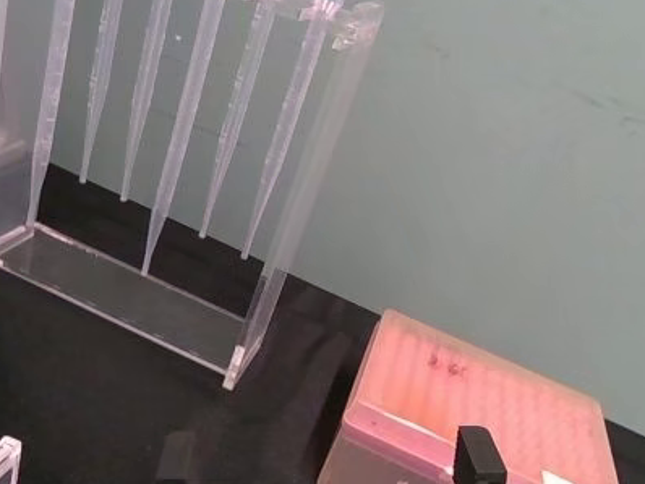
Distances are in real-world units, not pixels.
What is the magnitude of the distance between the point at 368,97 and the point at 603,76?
22.8 centimetres

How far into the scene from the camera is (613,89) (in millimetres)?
625

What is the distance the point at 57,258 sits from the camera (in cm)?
34.7

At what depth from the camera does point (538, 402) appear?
1.038 ft

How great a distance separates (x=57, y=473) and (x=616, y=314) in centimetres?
64.8

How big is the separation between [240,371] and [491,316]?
1.681ft

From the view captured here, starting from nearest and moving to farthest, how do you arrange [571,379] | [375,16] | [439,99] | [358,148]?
[375,16] → [439,99] → [358,148] → [571,379]

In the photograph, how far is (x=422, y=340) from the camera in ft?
1.060

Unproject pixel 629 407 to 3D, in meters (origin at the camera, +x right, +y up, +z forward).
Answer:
(0.365, -0.197, 0.783)

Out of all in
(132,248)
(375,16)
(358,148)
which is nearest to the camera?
(375,16)

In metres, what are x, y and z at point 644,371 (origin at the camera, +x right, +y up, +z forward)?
(0.369, -0.149, 0.756)

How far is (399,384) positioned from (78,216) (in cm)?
23.6

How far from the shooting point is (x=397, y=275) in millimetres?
781

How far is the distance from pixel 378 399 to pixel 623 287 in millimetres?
536

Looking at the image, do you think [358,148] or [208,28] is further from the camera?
[358,148]

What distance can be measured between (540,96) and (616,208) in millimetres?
144

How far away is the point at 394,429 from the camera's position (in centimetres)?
26.6

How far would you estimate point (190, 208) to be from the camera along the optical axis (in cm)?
80.7

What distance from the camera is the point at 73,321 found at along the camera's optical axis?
0.323m

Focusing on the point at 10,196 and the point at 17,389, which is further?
the point at 10,196

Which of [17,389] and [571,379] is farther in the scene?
[571,379]

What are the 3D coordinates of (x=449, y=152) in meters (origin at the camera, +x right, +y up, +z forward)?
(0.135, 0.096, 0.695)

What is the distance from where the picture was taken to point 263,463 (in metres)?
0.289
